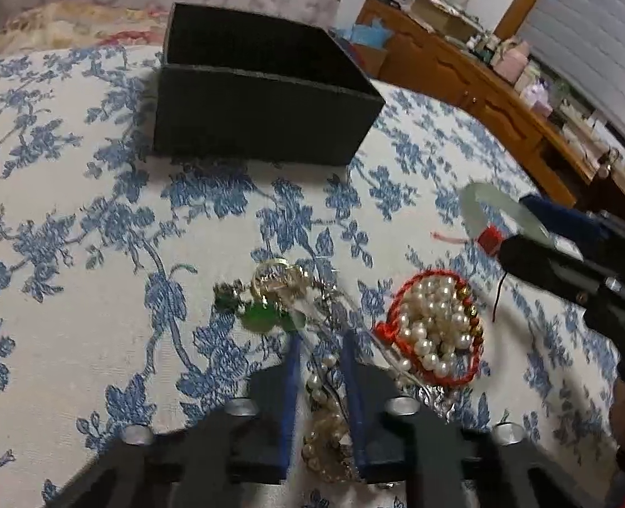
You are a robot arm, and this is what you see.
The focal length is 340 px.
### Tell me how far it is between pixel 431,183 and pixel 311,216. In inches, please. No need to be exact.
5 inches

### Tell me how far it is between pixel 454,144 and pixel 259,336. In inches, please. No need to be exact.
12 inches

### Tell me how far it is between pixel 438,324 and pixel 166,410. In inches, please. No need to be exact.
5 inches

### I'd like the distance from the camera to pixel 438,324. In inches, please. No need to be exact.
6 inches

